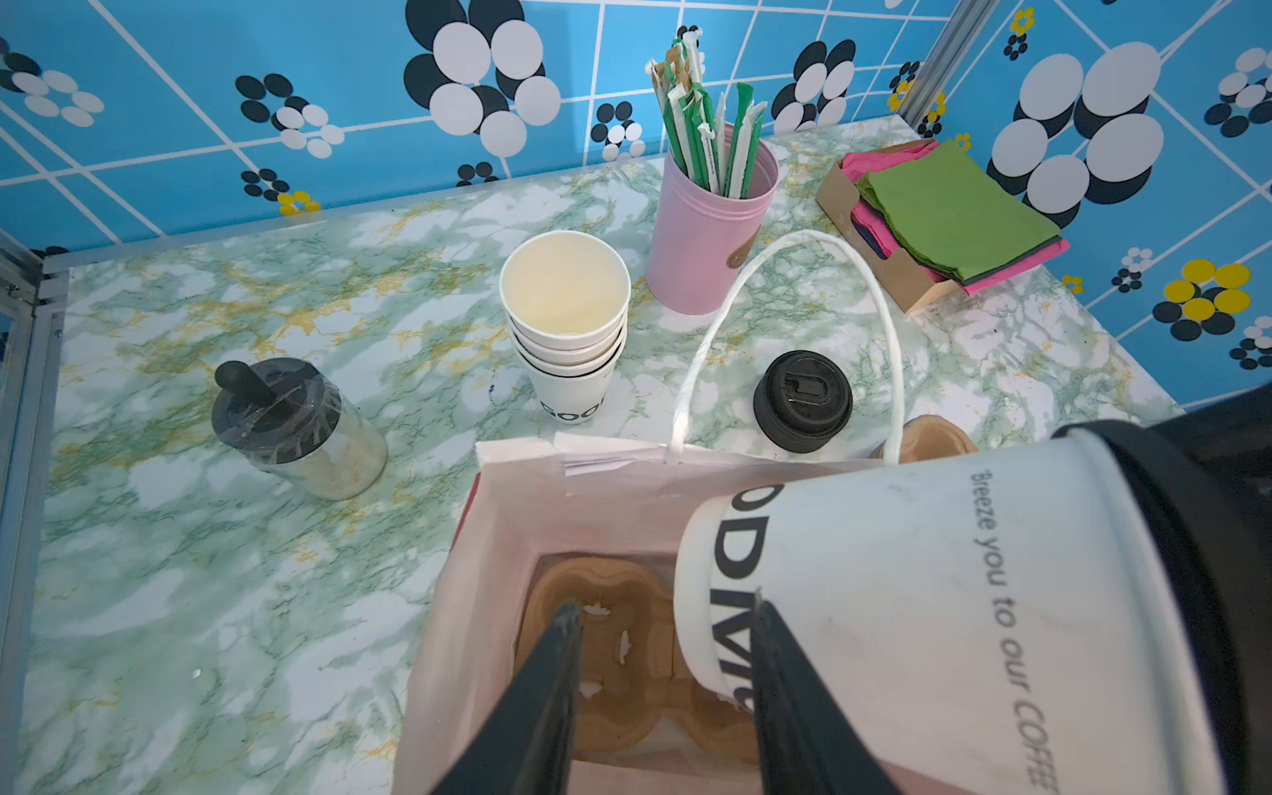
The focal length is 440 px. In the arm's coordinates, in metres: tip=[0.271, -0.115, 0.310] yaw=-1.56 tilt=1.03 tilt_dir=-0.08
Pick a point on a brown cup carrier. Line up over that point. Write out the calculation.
Brown cup carrier: at (598, 620)
Going straight down, the gripper lands at: (597, 652)
Gap right in the picture ≈ -0.001 m
Gap up in the picture ≈ 0.021 m
Picture right, in the arm's axes = (cos(yaw), sin(yaw)) = (cos(-1.56), sin(-1.56)) = (0.011, -1.000)
Picture up, in the arm's axes = (-sin(yaw), cos(yaw)) = (1.000, 0.011)
Move = gap right × picture right + gap up × picture up = -0.001 × (0.011, -1.000) + 0.021 × (1.000, 0.011) = (0.021, 0.001) m
Target = tip + move = (0.271, -0.115) + (0.021, 0.001) = (0.292, -0.114) m
Distance to move = √(0.021² + 0.001²) = 0.021 m
Lined up before the move (within 0.02 m)? 0.021 ≥ 0.02, so no
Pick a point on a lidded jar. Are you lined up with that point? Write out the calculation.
Lidded jar: at (295, 426)
Going straight down, the gripper lands at: (597, 652)
Gap right in the picture ≈ -0.204 m
Gap up in the picture ≈ 0.114 m
Picture right, in the arm's axes = (cos(yaw), sin(yaw)) = (cos(-1.56), sin(-1.56)) = (0.011, -1.000)
Picture up, in the arm's axes = (-sin(yaw), cos(yaw)) = (1.000, 0.011)
Move = gap right × picture right + gap up × picture up = -0.204 × (0.011, -1.000) + 0.114 × (1.000, 0.011) = (0.112, 0.205) m
Target = tip + move = (0.271, -0.115) + (0.112, 0.205) = (0.383, 0.090) m
Distance to move = √(0.112² + 0.205²) = 0.234 m
Lined up (within 0.02 m)? 0.234 ≥ 0.02, so no
